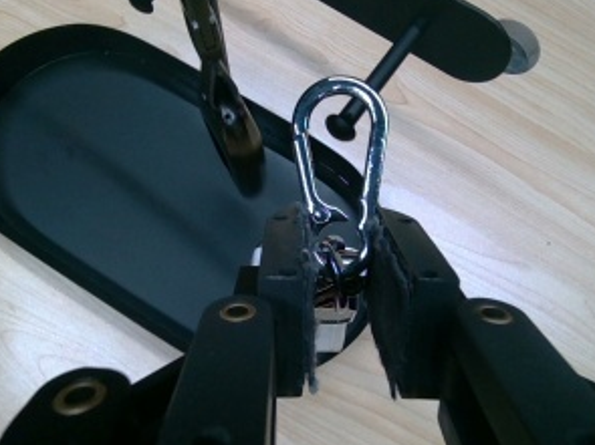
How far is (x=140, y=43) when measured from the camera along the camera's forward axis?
1.004 feet

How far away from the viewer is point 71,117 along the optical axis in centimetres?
31.0

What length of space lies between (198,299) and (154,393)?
22.5cm

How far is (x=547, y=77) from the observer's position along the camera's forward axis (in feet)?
1.116

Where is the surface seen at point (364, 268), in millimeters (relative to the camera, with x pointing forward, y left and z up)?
(100, -15, -11)

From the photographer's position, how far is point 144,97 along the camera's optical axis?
315 mm

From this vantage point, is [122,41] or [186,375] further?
[122,41]

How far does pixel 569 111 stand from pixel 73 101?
0.369 meters

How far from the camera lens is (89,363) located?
0.273 metres

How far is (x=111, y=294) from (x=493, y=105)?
11.96 inches

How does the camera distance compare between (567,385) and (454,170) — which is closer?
(567,385)

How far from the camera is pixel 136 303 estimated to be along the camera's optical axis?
28.2 cm

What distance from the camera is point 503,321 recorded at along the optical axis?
0.070 metres

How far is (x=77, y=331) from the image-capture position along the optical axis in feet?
0.912

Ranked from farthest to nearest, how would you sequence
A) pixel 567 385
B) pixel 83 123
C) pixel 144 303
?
pixel 83 123 > pixel 144 303 > pixel 567 385

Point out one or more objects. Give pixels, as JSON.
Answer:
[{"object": "silver carabiner", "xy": [339, 154]}, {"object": "fob", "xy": [224, 115]}, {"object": "hook peg", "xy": [378, 85]}]

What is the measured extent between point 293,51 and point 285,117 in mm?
55

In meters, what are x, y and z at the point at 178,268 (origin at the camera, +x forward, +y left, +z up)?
(0.289, 0.078, -0.031)
